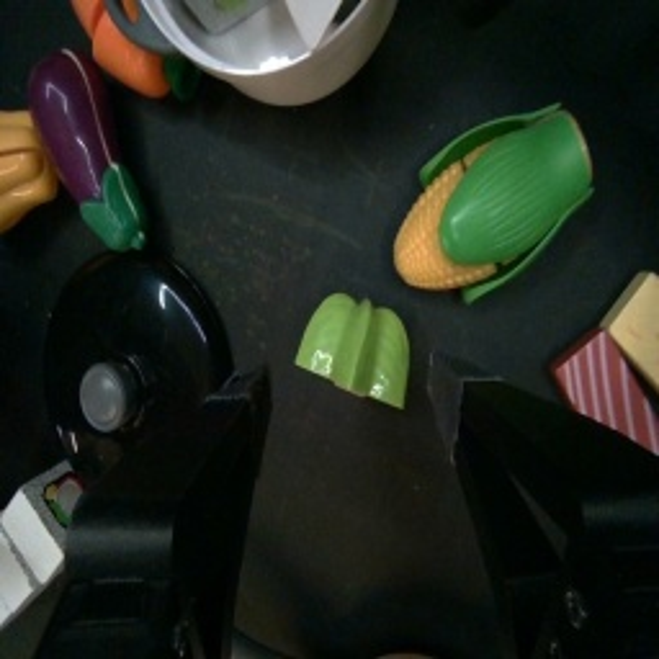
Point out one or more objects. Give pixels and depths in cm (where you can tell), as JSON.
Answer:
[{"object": "starfruit", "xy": [359, 348]}, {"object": "eggplant", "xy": [78, 142], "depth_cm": 19.7}, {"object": "black lid", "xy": [114, 348], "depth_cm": 21.5}, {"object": "corn cob", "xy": [503, 202]}]

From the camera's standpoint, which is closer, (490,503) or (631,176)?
(490,503)

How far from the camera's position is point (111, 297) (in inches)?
8.42

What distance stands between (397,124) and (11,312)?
0.788 feet

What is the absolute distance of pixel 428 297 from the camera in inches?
7.70

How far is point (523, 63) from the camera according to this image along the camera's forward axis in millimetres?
178

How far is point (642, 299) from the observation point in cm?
17.3

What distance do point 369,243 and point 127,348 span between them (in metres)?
0.134

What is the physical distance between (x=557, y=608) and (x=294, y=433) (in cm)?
15.4

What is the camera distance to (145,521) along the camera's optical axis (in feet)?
0.232

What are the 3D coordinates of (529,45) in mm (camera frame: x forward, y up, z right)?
(177, 94, 87)

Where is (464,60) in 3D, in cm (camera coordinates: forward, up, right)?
(18.2, 9.1, 6.0)

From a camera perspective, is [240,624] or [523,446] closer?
[523,446]

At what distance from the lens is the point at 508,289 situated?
18.7cm

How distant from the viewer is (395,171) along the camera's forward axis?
192 millimetres

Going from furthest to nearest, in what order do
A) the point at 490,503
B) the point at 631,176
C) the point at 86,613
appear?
1. the point at 631,176
2. the point at 490,503
3. the point at 86,613

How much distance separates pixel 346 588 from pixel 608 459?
17.6 centimetres

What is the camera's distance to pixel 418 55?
0.607ft
